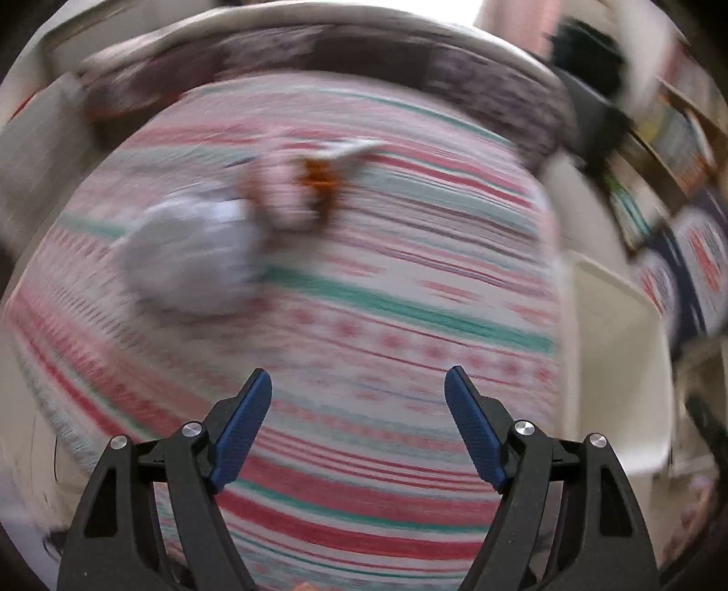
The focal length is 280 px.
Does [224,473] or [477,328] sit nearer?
[224,473]

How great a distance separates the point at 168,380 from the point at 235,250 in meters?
0.098

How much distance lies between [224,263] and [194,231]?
0.030 meters

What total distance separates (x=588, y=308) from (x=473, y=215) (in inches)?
6.22

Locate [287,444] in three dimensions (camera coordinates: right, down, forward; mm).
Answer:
(-40, 81, 140)

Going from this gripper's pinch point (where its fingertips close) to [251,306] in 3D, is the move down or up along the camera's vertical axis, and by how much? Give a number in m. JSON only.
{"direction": "up", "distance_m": 0.031}

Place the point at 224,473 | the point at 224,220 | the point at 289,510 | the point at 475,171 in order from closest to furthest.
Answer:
the point at 224,473, the point at 289,510, the point at 224,220, the point at 475,171

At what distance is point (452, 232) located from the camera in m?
0.222

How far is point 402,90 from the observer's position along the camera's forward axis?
379mm

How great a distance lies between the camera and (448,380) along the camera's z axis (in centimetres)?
11.2

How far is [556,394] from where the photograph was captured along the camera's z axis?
161mm

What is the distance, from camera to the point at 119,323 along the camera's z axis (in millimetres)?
161

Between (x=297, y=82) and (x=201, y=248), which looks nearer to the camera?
(x=201, y=248)

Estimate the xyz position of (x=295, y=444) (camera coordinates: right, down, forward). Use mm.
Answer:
(-35, 80, 141)

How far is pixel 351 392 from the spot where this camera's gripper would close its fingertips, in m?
0.033

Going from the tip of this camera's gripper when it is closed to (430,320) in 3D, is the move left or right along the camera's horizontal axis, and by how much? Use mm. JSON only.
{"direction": "right", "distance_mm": 48}

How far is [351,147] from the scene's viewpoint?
0.771ft

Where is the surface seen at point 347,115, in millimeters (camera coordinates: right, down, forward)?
(-15, -239, 302)

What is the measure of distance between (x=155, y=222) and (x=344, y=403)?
15.9 centimetres

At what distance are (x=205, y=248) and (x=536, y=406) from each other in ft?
0.766

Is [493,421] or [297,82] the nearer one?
[493,421]

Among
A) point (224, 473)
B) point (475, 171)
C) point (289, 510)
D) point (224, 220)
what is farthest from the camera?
point (475, 171)

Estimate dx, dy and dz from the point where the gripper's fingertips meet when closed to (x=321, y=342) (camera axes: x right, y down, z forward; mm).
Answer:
(-22, -10, 40)

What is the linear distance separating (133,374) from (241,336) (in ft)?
0.304

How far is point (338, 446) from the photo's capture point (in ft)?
0.467

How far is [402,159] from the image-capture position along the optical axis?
265 millimetres

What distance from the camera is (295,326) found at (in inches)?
6.86
